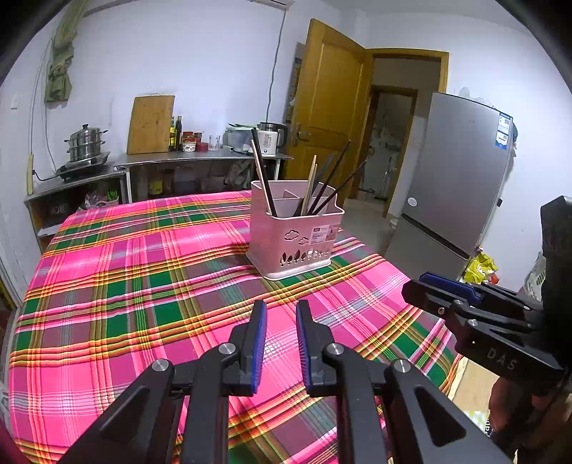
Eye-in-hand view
Between point (151, 142) and point (254, 83), the one that lies farther from the camera is point (254, 83).
From the look of it, point (345, 306) is 33.5 centimeters from the camera.
The distance between the camera and point (402, 344) comes out to 27.3 centimeters.
Out of point (154, 190) and point (108, 205), the one further from the camera is point (154, 190).
distance from point (154, 190) to point (345, 306) is roughly 154.3 centimeters
Measured from the camera, point (371, 268) is 43.3 centimeters away.
